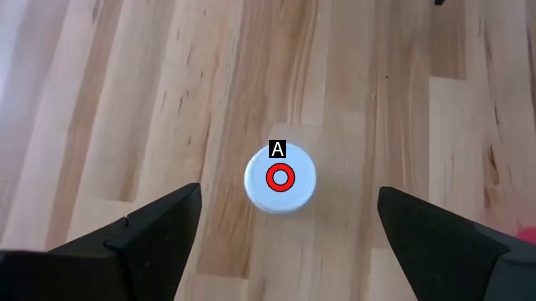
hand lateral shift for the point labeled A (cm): left: 0.5
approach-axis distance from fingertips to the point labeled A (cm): 2.9
